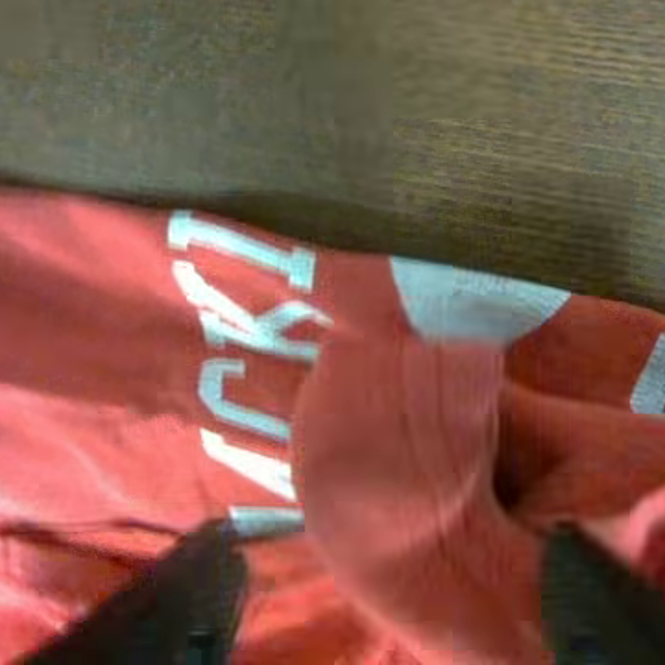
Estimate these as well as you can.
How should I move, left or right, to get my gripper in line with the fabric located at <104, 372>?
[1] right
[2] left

[2] left

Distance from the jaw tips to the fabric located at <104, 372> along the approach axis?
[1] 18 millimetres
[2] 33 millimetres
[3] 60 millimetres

[3] 60 millimetres

